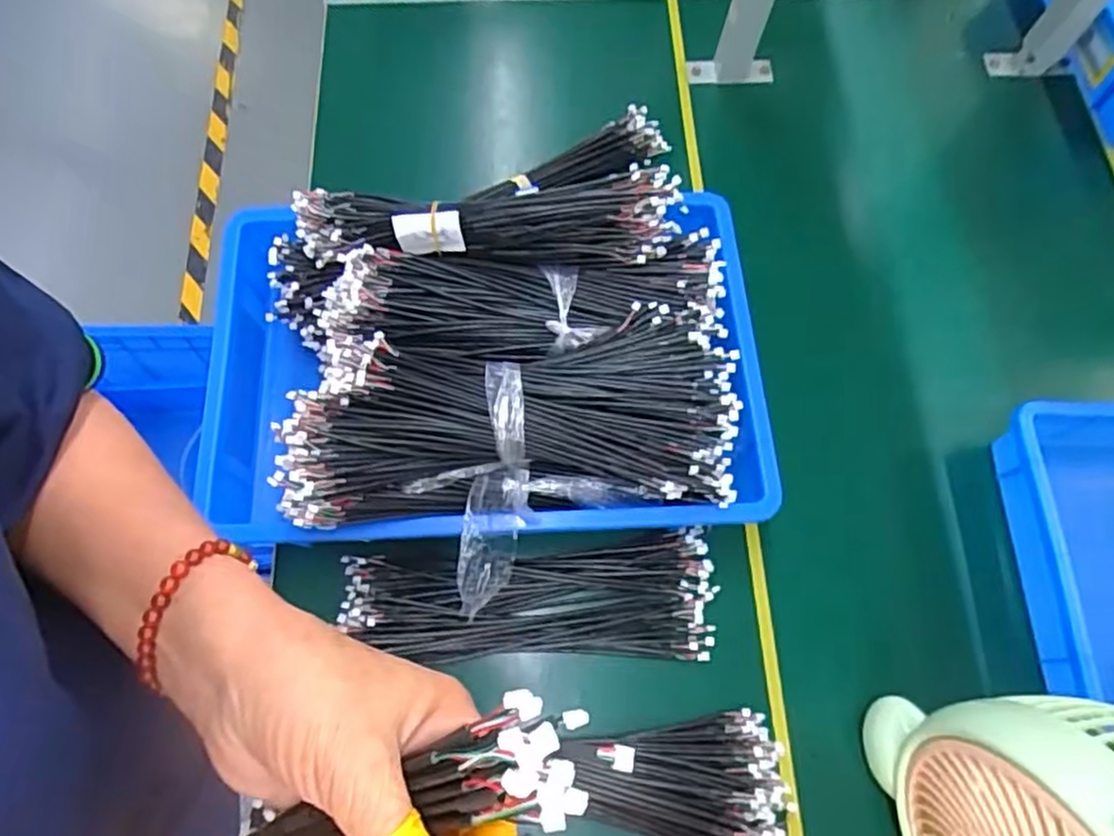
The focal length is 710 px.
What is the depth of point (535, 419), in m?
0.499
